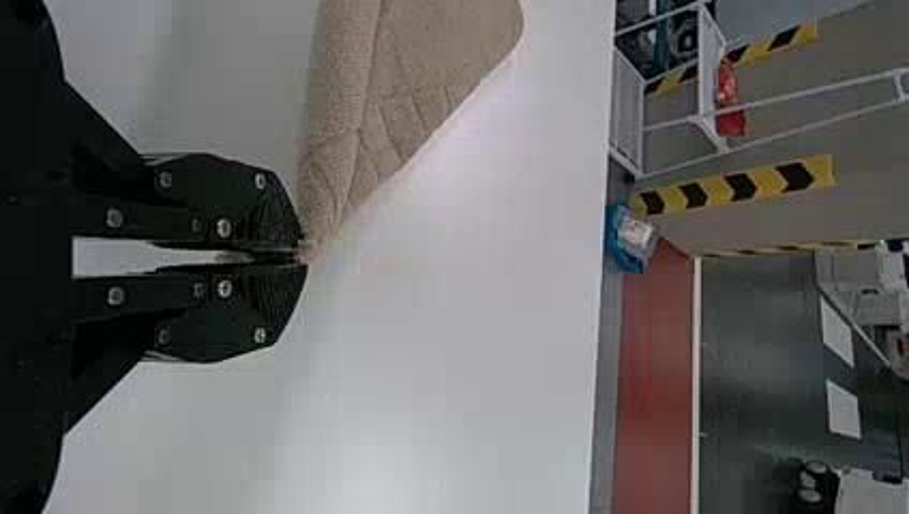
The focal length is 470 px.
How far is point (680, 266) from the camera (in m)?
2.631
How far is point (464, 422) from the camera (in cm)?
33.7
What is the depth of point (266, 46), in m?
0.266
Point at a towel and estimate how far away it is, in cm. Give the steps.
Position in the image: (397, 97)
Endpoints: (315, 30), (427, 136)
Apparent span = √((427 − 315)² + (136 − 30)²) = 154 px
Real span ≈ 9.8 cm
Distance = focal length × real span ÷ apparent span = 470 × 9.8 ÷ 154 = 29.9 cm
